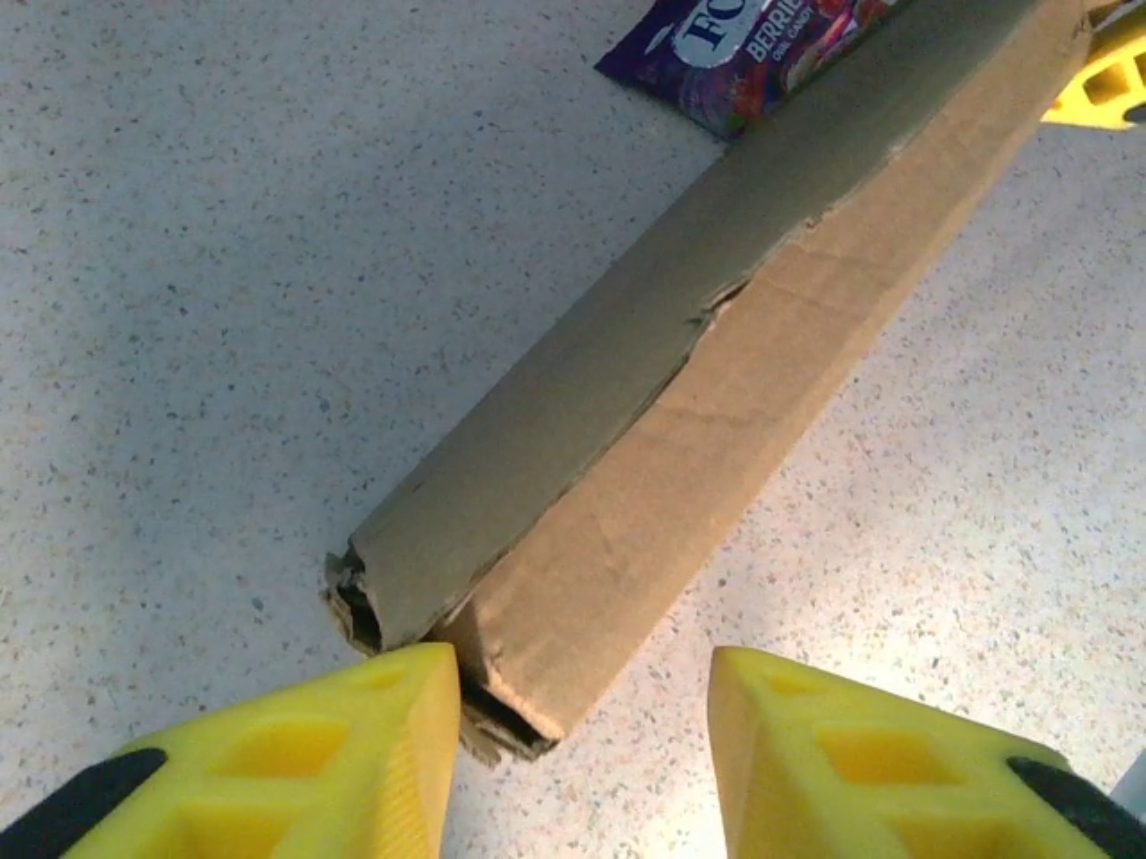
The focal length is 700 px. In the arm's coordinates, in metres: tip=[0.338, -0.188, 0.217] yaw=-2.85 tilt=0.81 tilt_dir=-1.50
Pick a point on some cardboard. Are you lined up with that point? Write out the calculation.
Cardboard: pixel (598, 541)
Going straight down, the gripper lands at: (543, 676)
Error right in the picture ≈ 0.009 m
Error up in the picture ≈ 0.024 m
Picture right, in the arm's axes = (cos(yaw), sin(yaw)) = (cos(-2.85), sin(-2.85)) = (-0.958, -0.287)
Picture up, in the arm's axes = (-sin(yaw), cos(yaw)) = (0.287, -0.958)
Move = error right × picture right + error up × picture up = 0.009 × (-0.958, -0.287) + 0.024 × (0.287, -0.958) = (-0.002, -0.026) m
Goal = tip + move = (0.338, -0.188) + (-0.002, -0.026) = (0.336, -0.214) m
Distance to move = √((-0.002)² + (-0.026)²) = 0.026 m
Lined up (within 0.02 m)? 0.026 ≥ 0.02, so no
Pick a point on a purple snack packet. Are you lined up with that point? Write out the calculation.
Purple snack packet: pixel (726, 61)
Going straight down, the gripper lands at: (543, 676)
Error right in the picture ≈ 0.112 m
Error up in the picture ≈ 0.298 m
Picture right, in the arm's axes = (cos(yaw), sin(yaw)) = (cos(-2.85), sin(-2.85)) = (-0.958, -0.287)
Picture up, in the arm's axes = (-sin(yaw), cos(yaw)) = (0.287, -0.958)
Move = error right × picture right + error up × picture up = 0.112 × (-0.958, -0.287) + 0.298 × (0.287, -0.958) = (-0.022, -0.318) m
Goal = tip + move = (0.338, -0.188) + (-0.022, -0.318) = (0.316, -0.506) m
Distance to move = √((-0.022)² + (-0.318)²) = 0.319 m
Lined up (within 0.02 m)? 0.319 ≥ 0.02, so no
